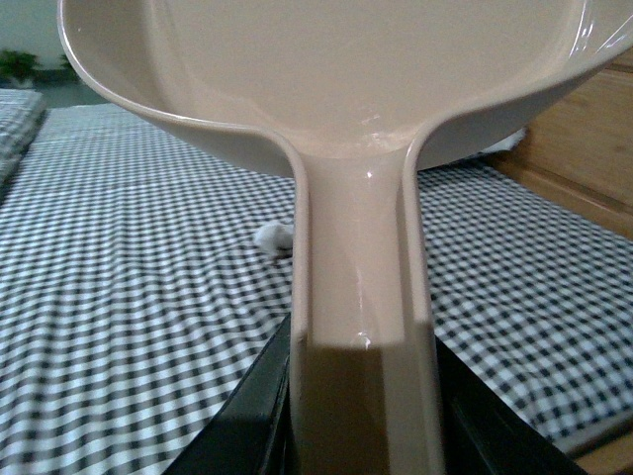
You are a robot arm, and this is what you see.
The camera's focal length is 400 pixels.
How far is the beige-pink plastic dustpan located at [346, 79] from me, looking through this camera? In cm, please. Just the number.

16.8

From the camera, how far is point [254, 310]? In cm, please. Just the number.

49.6

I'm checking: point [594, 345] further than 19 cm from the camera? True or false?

True.

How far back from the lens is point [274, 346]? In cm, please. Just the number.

8.5

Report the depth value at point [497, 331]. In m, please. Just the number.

0.494

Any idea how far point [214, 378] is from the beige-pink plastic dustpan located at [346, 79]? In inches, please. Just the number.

13.3

